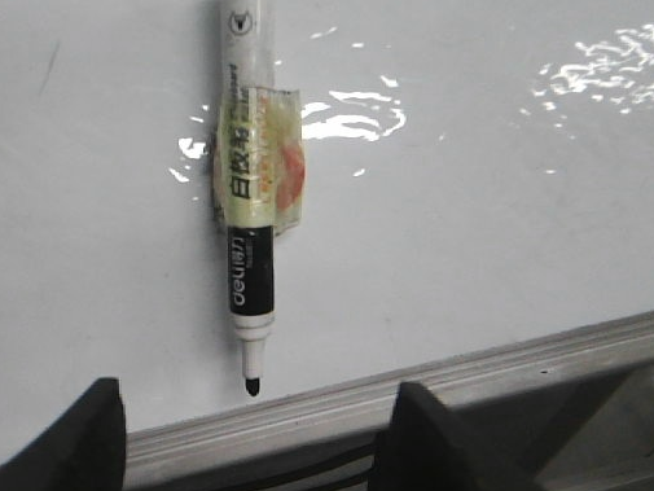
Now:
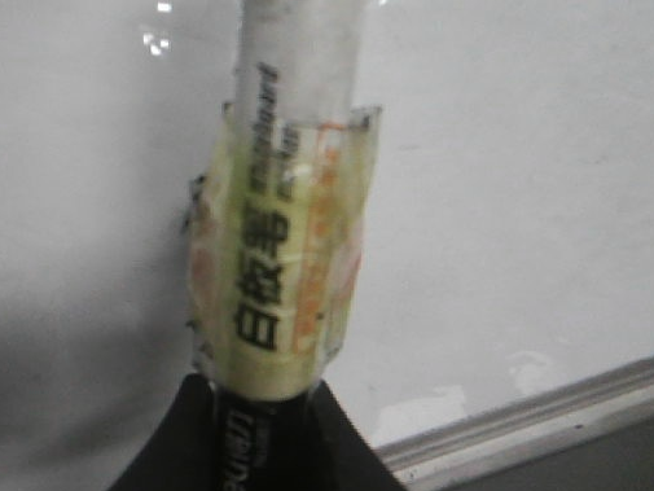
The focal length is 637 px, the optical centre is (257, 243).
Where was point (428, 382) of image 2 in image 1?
[425, 326]
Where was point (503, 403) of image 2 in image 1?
[481, 352]
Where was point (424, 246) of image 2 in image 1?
[422, 221]
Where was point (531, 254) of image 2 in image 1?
[495, 236]
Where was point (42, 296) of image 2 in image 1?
[183, 224]
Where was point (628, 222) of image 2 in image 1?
[561, 220]
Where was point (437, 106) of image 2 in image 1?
[429, 128]
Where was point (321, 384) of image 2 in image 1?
on the gripper
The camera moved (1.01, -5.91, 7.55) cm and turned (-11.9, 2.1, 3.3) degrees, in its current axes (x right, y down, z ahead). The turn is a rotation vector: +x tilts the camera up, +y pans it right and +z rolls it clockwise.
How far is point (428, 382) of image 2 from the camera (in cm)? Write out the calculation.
Same point in image 1: (425, 326)
Lens distortion: small
Corrected for the turn = (425, 326) rotated by (11.9, -2.1, -3.3) degrees = (400, 184)
Parallax in y = 184 - 382 = -198 px
Pixels from centre = 184 - 243 = -59 px
Depth = (focal length * move down - pixels from centre * move ahead) / parallax = (637 * (-5.91) - (-59) * 7.55) / (-198) = (-3764.67 - (-445.45)) / (-198) = -3319.22 / (-198) = 16.8 cm
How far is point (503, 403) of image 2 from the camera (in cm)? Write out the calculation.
Same point in image 1: (481, 352)
Lens distortion: small
Corrected for the turn = (481, 352) rotated by (11.9, -2.1, -3.3) degrees = (455, 206)
Parallax in y = 206 - 403 = -197 px
Pixels from centre = 206 - 243 = -37 px
Depth = (focal length * move down - pixels from centre * move ahead) / parallax = (637 * (-5.91) - (-37) * 7.55) / (-197) = (-3764.67 - (-279.35)) / (-197) = -3485.32 / (-197) = 17.7 cm
